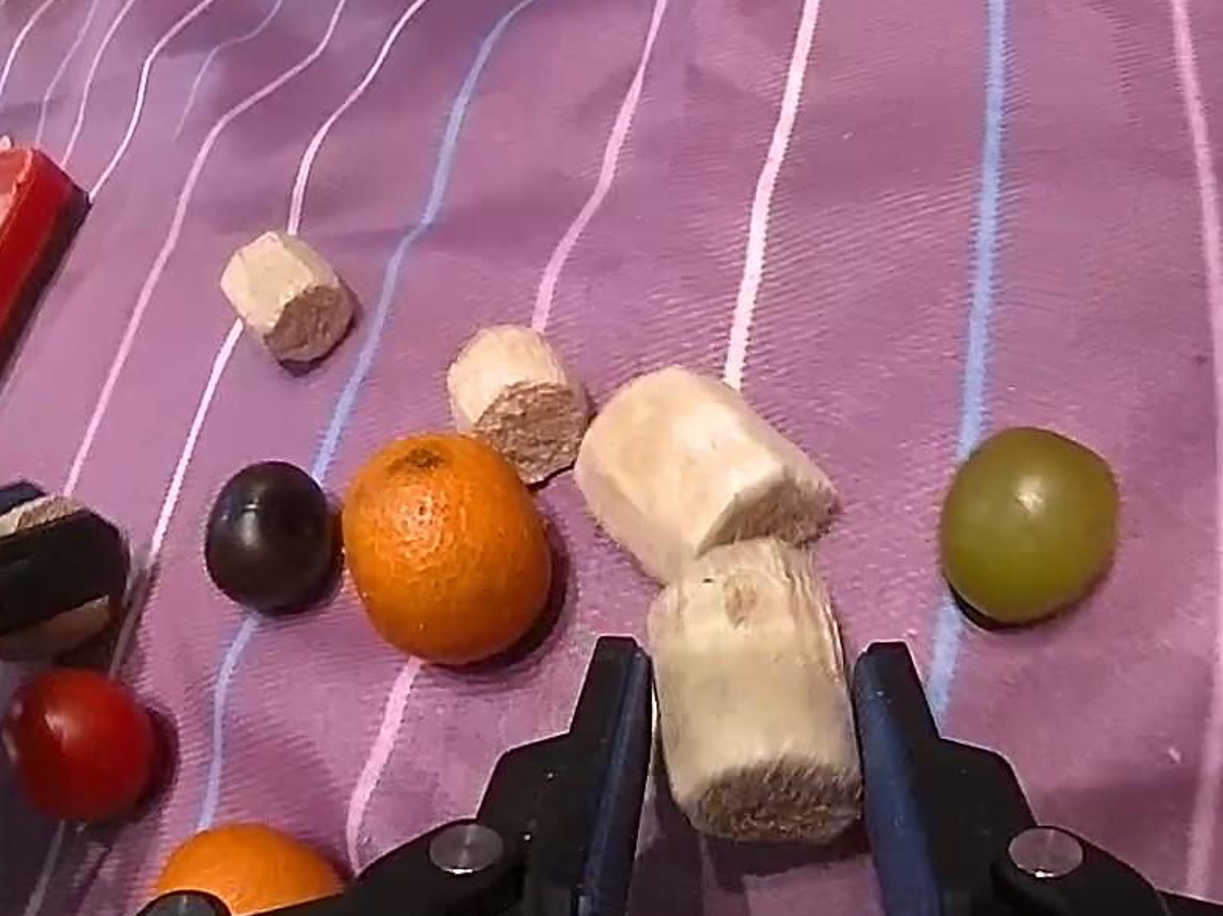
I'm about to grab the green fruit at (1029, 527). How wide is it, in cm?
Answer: 2.5
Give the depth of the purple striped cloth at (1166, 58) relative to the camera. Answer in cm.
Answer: 18.2
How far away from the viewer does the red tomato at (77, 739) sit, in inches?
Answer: 5.5
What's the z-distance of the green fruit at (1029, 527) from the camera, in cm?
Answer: 12.4
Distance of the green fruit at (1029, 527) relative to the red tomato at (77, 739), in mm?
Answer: 171
